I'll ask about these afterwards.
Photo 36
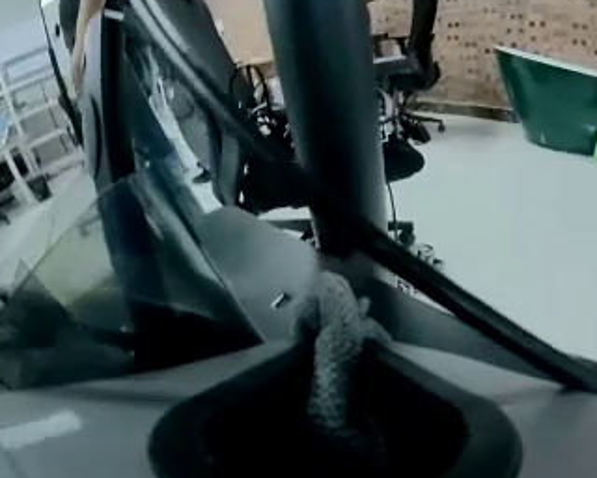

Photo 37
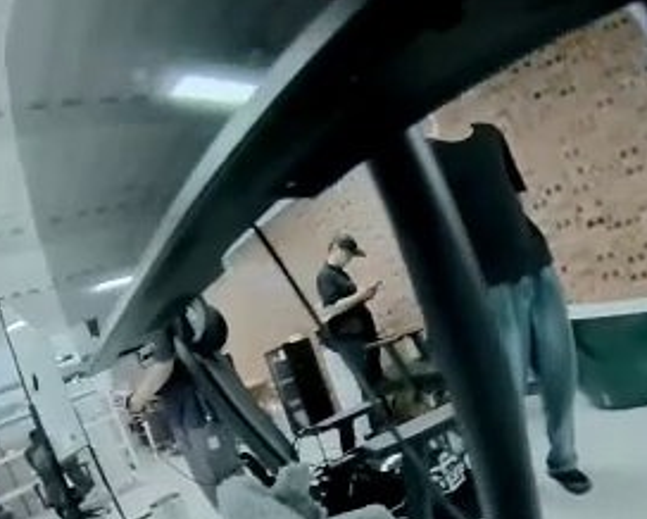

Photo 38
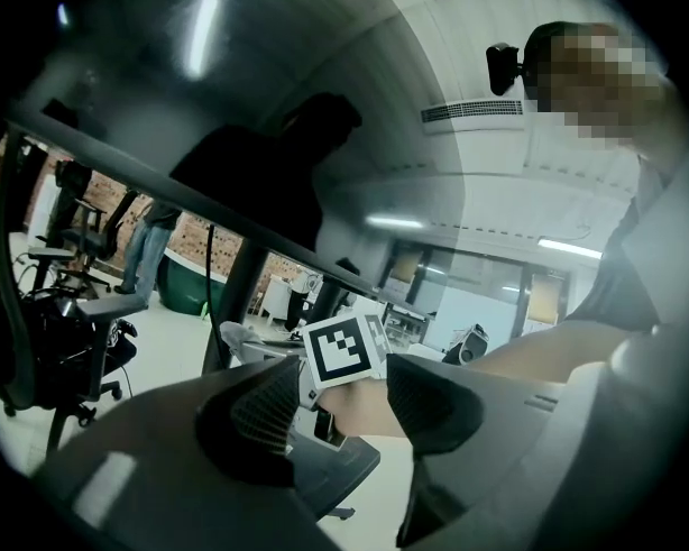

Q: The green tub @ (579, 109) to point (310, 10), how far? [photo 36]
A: 221.5 cm.
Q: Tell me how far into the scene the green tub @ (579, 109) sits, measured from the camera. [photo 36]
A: 116.7 cm.
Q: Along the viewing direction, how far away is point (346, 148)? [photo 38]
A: 15.7 cm.
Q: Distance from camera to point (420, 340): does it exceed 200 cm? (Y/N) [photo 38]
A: Y.
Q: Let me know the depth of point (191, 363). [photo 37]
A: 62.4 cm.
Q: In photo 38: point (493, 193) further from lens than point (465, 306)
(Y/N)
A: N.
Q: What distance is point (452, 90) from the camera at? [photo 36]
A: 221.3 cm.
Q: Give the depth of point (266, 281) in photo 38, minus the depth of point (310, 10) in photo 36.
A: 294.7 cm.
